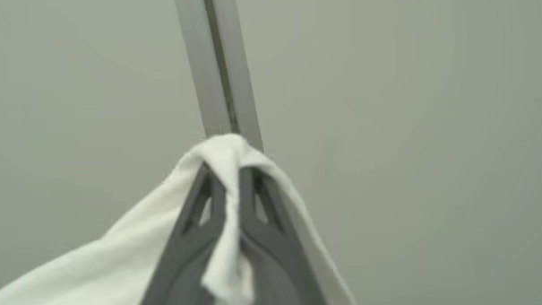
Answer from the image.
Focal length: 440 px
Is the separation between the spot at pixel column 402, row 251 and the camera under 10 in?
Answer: No
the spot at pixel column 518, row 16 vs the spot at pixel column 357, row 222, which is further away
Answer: It's the spot at pixel column 357, row 222.
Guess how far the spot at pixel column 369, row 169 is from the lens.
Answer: That's 19 in.
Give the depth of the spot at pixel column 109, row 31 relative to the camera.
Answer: The camera is 18 in from the spot at pixel column 109, row 31.
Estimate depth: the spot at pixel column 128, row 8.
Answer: Close to 18 in.
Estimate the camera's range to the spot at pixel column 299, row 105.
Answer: The camera is 18 in from the spot at pixel column 299, row 105.
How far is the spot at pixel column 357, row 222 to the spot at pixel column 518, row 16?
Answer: I get 10 in.
